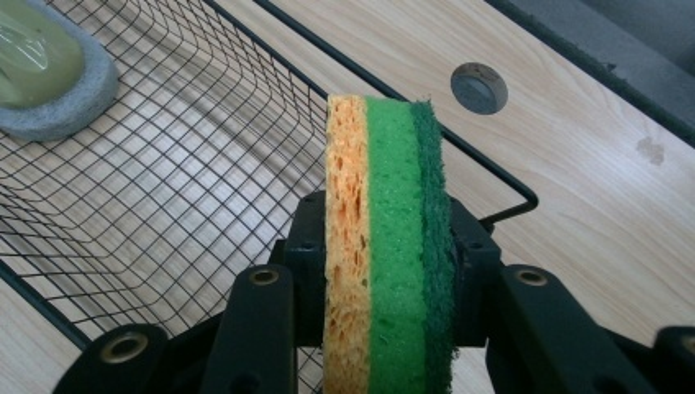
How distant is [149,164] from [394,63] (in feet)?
0.63

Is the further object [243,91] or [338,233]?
[243,91]

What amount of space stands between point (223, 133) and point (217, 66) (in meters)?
0.05

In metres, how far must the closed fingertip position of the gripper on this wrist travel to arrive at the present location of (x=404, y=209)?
0.04

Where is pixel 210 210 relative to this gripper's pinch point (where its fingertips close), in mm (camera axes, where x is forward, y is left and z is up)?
(114, 95, -3)

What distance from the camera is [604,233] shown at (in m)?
0.26

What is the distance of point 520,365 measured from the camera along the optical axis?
6.1cm

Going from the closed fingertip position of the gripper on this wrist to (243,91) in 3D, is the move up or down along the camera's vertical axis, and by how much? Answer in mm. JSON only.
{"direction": "up", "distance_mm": 82}

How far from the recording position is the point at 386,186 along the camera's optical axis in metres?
0.08

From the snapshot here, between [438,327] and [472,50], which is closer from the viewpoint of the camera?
[438,327]

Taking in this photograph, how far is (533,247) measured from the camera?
25.2 centimetres

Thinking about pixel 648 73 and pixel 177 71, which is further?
pixel 648 73

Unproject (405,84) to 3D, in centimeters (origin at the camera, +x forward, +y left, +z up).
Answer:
(27.8, -4.6, 8.7)

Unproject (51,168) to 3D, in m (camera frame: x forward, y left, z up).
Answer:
(0.219, 0.183, 0.018)

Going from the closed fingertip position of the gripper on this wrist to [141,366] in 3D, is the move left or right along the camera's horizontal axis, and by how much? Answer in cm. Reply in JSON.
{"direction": "left", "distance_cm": 4.0}

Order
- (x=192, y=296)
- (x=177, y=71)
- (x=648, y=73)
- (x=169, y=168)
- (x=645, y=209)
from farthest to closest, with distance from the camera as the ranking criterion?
1. (x=648, y=73)
2. (x=645, y=209)
3. (x=177, y=71)
4. (x=169, y=168)
5. (x=192, y=296)

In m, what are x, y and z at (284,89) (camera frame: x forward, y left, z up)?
(0.261, 0.046, 0.079)

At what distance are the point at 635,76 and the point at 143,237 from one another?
58.09 inches

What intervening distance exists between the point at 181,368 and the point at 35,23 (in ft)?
0.81

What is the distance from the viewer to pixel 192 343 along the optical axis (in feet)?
0.21

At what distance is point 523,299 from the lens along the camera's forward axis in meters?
0.07

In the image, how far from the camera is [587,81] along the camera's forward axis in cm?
30.8

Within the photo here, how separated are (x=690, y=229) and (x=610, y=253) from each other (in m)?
0.08

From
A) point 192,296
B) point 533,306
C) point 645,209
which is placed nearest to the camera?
point 533,306

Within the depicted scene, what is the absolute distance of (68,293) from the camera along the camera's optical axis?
201 mm

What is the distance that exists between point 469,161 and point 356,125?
0.665ft

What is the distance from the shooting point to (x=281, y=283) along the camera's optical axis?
2.71 inches
